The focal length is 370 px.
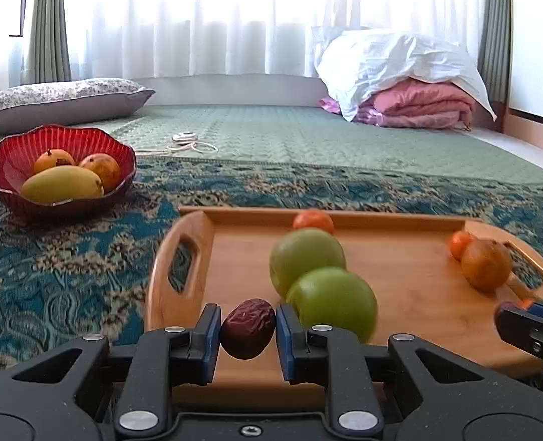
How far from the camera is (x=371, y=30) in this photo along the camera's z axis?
4.794 ft

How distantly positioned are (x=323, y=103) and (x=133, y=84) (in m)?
0.877

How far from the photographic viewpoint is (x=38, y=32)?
4.196ft

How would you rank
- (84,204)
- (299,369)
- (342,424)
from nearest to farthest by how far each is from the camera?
(342,424)
(299,369)
(84,204)

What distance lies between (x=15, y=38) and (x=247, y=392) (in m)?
1.843

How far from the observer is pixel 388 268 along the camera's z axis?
0.348 meters

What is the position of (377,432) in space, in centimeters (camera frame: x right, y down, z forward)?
(1.9, 3.8, 5.7)

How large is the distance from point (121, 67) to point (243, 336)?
70.13 inches

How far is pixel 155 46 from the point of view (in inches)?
61.08

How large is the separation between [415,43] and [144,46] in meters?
1.211

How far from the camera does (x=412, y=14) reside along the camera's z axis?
156.2 centimetres

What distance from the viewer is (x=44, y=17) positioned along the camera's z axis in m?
1.270

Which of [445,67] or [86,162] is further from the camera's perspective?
[445,67]

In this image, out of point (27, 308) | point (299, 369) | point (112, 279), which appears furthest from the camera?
point (112, 279)

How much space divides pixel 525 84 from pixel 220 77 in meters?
1.464

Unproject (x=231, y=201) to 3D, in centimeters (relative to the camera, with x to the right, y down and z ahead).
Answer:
(-5.3, -2.6, 50.0)

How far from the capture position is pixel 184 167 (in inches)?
25.82

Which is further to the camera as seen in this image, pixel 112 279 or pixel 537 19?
pixel 537 19

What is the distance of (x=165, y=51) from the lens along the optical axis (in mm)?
1566

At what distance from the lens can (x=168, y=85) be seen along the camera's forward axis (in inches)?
64.62

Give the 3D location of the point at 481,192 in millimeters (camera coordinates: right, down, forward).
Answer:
(410, -54, 645)

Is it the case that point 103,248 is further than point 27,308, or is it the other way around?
point 103,248

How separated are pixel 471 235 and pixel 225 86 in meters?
1.517
